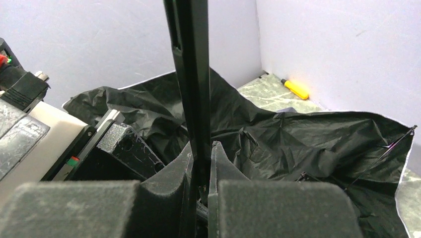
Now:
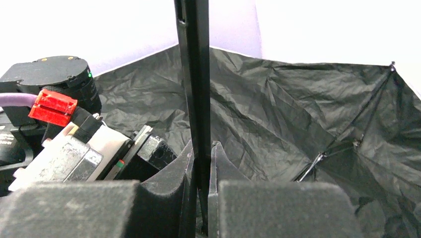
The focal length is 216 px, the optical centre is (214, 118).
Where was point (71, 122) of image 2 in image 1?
moved
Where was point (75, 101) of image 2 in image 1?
moved
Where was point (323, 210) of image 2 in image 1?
on the gripper
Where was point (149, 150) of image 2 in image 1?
moved
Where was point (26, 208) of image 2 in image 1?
on the gripper
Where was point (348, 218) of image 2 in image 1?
on the gripper
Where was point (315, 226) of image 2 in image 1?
on the gripper
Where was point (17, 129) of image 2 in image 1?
out of view
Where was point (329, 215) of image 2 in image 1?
on the gripper
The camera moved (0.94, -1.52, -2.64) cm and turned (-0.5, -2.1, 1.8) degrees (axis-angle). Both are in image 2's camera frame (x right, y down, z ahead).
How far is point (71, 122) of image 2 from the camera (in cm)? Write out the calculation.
Match in image 1: it moved, so can't triangulate
Estimated depth ≈ 12.2 cm
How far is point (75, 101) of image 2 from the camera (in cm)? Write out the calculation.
Match in image 1: it moved, so can't triangulate
Estimated depth ≈ 12.7 cm
